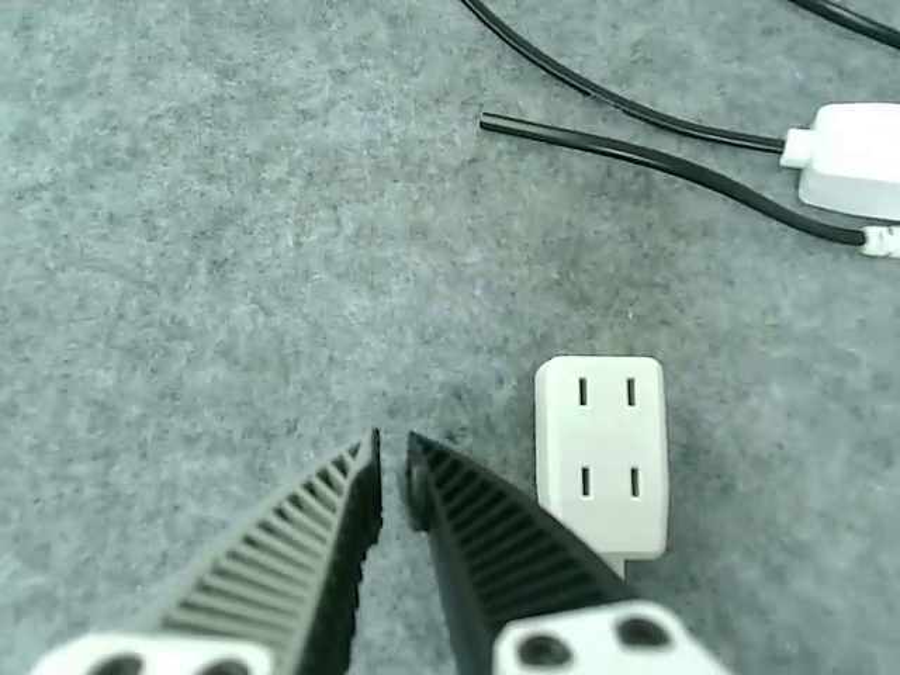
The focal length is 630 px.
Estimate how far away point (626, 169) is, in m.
0.205
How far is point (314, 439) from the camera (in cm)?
17.4
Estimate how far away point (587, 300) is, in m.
0.191
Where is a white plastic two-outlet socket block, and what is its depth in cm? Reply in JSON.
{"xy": [598, 404], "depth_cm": 16.0}
